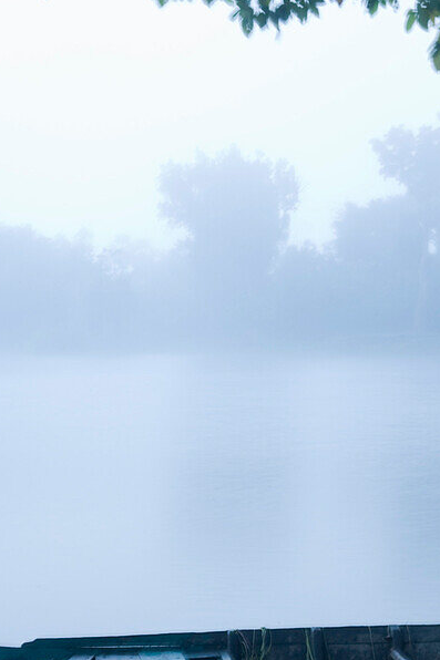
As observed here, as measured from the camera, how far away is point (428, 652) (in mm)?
5712

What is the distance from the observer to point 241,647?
223 inches

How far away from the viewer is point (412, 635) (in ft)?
18.8

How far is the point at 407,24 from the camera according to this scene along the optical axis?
18.3 ft

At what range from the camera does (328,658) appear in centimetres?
563

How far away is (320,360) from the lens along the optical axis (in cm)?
5818

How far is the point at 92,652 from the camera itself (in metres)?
5.61

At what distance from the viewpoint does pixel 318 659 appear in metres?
5.61

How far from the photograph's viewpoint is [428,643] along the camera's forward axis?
5726 mm

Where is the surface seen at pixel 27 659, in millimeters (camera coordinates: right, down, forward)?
(-1002, 1708, 5561)
